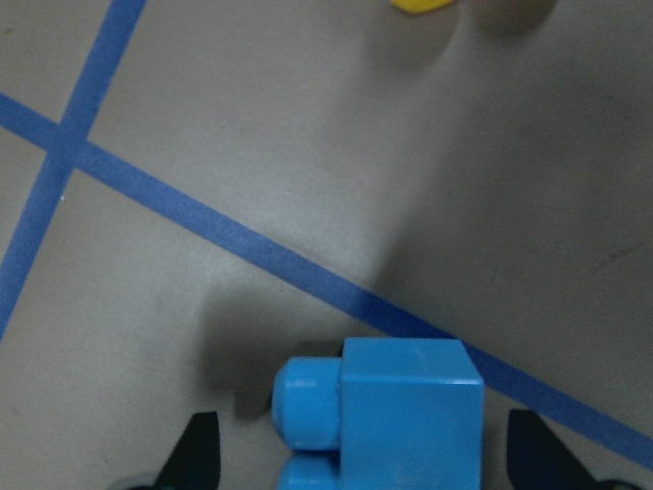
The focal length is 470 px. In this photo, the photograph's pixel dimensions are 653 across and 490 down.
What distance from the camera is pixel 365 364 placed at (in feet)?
0.429

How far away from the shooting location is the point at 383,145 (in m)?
0.146

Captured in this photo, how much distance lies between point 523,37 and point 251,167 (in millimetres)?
90

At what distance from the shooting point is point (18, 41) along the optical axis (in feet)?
0.484

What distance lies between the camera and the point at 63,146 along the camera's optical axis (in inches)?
5.99

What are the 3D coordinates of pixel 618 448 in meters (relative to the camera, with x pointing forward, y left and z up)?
(0.156, -0.096, -0.067)

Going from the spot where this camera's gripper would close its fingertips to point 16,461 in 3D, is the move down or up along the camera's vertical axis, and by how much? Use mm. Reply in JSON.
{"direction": "down", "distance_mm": 20}

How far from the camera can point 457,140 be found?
145mm

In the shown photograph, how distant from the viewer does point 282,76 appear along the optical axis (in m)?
0.145

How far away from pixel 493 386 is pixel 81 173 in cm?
15.2

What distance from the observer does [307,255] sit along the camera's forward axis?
0.502 ft

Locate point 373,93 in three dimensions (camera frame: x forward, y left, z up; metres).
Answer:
(0.144, -0.014, 0.047)

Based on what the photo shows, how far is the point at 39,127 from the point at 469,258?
0.473ft

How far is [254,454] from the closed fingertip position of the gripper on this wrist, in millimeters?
41

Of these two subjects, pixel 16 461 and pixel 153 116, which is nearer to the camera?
pixel 153 116

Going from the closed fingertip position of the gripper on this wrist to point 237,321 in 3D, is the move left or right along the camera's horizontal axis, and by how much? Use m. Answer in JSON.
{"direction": "left", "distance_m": 0.043}

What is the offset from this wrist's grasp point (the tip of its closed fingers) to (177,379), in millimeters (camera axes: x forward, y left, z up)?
(2, 64, 12)

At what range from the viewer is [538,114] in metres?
0.142

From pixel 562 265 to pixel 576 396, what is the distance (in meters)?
0.044

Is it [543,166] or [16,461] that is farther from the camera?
[16,461]

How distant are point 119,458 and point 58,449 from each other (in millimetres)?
23

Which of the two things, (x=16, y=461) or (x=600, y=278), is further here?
(x=16, y=461)

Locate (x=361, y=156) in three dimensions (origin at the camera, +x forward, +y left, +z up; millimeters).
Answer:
(147, -10, 28)

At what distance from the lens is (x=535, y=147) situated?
144mm

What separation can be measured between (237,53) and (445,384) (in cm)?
11.3
